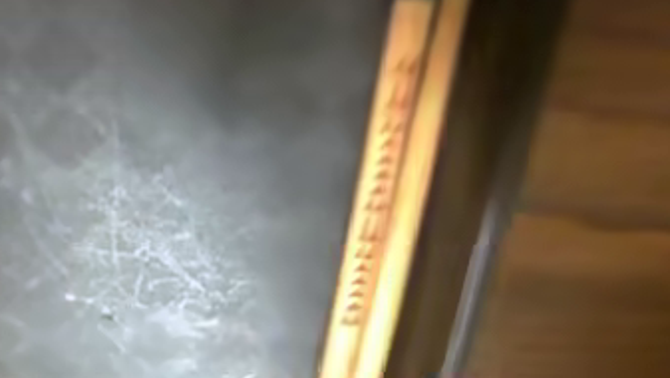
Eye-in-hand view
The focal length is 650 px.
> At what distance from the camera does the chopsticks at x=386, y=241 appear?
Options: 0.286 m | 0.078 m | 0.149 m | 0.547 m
0.149 m
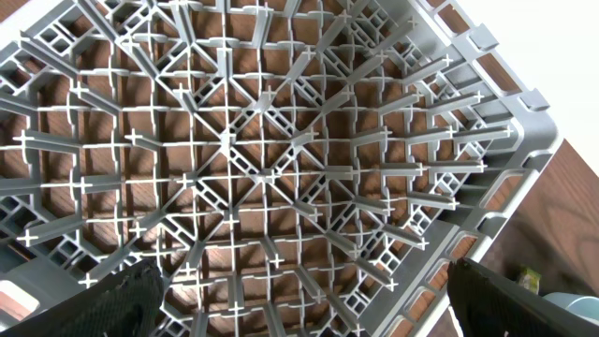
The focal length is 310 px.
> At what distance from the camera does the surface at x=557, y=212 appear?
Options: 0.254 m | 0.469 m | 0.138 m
0.469 m
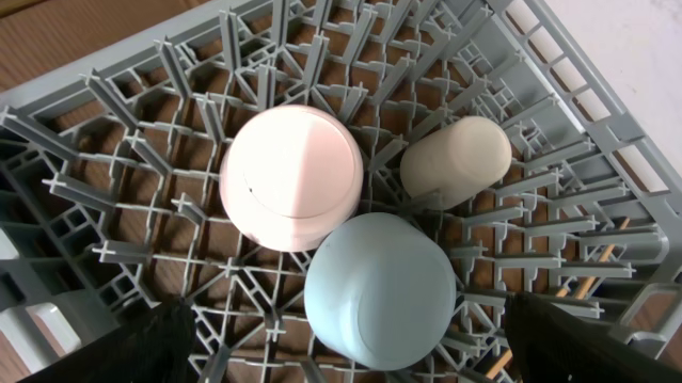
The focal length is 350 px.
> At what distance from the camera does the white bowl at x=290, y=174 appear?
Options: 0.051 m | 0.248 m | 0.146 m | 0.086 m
0.248 m
